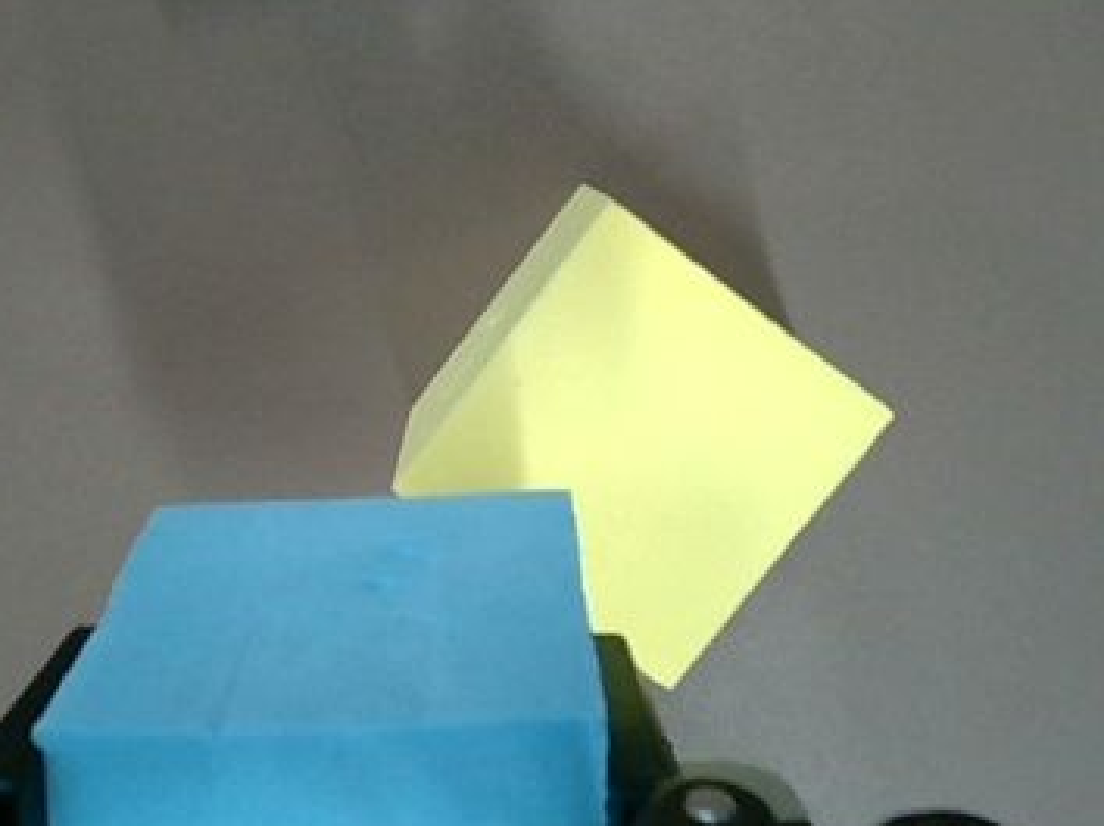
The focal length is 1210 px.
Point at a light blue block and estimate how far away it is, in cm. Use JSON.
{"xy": [325, 730], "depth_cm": 12.1}
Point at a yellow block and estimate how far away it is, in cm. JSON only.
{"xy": [615, 378], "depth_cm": 20.4}
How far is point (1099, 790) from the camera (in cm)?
27.2
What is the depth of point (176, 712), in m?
0.12
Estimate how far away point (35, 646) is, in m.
0.28
